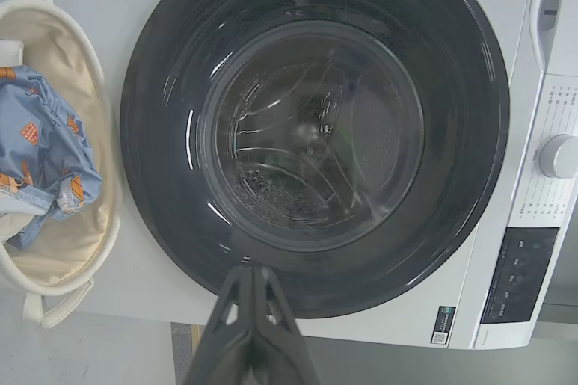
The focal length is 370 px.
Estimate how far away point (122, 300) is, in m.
0.628
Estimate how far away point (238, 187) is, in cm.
54.1
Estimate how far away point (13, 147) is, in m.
0.360
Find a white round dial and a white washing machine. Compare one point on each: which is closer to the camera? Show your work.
White round dial: at (564, 154), depth ≈ 42.2 cm
White washing machine: at (452, 292), depth ≈ 51.8 cm
Depths: 42.2 < 51.8
Closer to the camera: white round dial
